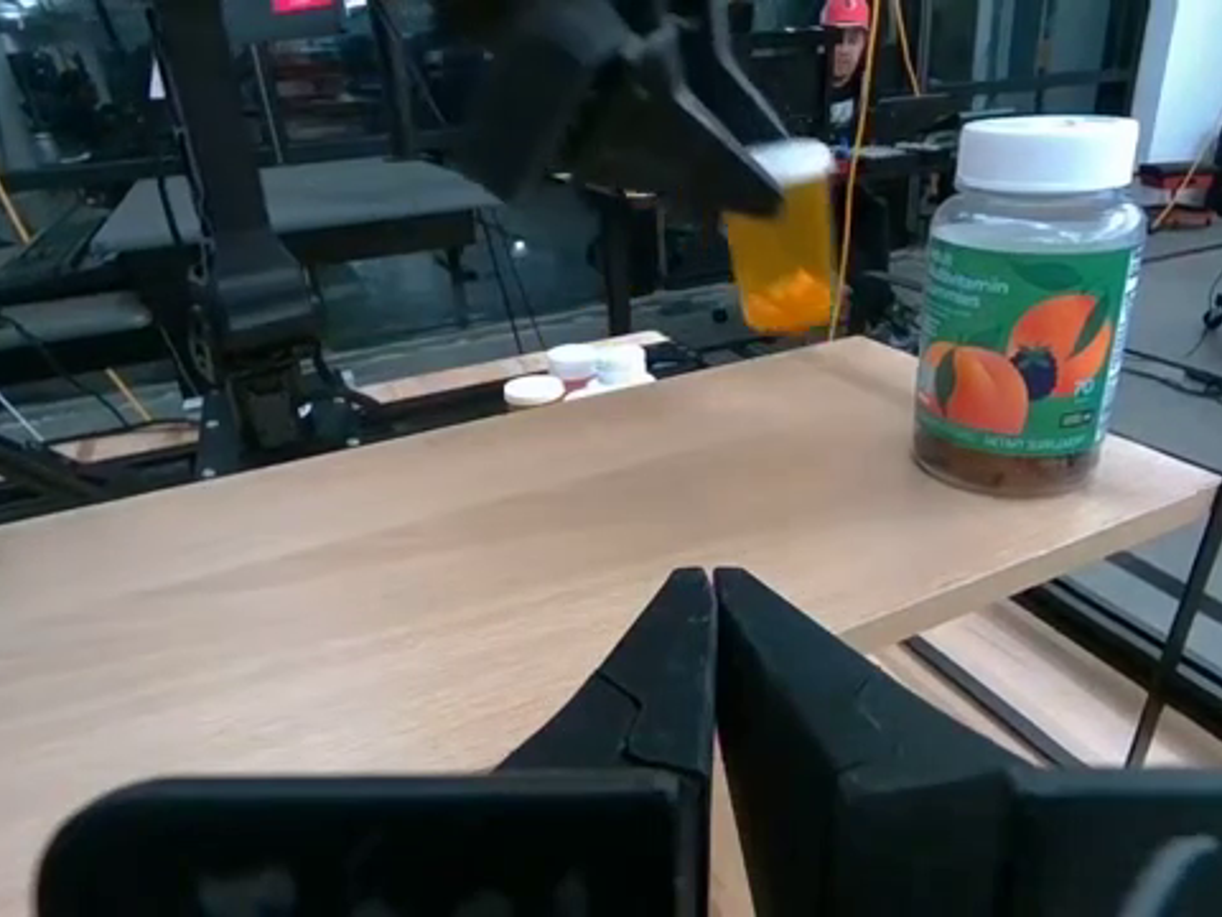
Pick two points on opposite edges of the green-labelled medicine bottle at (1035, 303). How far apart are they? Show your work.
Real size ≈ 6.1 cm
Edges: (925, 291), (1127, 313)
Apparent size = √((1127 - 925)² + (313 - 291)²) = 203 px
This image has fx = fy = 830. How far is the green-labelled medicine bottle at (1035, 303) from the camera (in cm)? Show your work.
Depth = focal length · real size / apparent size = 830 · 6.1 / 203 = 24.9 cm
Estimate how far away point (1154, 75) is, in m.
4.21
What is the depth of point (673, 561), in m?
0.26
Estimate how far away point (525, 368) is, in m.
0.80
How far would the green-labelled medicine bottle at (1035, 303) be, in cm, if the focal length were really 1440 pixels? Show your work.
Depth = focal length · real size / apparent size = 1440 · 6.1 / 203 = 43.3 cm
